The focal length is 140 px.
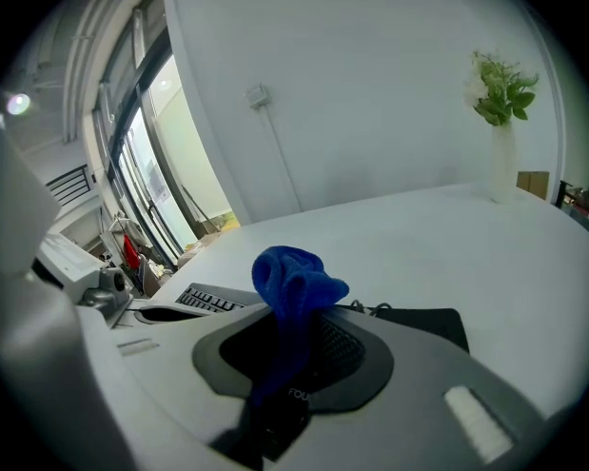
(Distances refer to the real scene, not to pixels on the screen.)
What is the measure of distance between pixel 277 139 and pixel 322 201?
1.061 feet

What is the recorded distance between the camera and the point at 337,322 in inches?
2.90

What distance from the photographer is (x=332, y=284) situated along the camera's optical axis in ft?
0.31

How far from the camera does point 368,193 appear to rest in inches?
21.16

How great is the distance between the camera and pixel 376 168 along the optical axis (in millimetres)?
479

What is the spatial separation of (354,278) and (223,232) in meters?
0.93

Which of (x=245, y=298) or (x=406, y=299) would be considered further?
(x=245, y=298)

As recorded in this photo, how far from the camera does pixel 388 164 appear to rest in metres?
0.46

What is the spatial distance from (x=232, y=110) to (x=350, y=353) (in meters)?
0.80

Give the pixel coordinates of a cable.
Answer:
(374,307)

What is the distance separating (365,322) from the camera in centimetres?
6.8

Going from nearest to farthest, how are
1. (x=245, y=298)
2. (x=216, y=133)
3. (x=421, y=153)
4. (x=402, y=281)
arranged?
(x=402, y=281), (x=245, y=298), (x=421, y=153), (x=216, y=133)

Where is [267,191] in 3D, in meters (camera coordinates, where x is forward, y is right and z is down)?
(0.655, -0.126, -0.207)

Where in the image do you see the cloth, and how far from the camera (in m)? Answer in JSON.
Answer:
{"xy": [288, 284], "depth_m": 0.091}

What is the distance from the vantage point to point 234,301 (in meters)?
0.19

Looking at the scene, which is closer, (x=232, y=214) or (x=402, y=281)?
(x=402, y=281)

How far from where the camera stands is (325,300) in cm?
9.4

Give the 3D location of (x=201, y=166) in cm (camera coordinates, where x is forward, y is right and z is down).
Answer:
(104.1, -80.5, -59.6)

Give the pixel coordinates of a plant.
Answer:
(504,93)

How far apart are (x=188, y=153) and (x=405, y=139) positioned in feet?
5.01
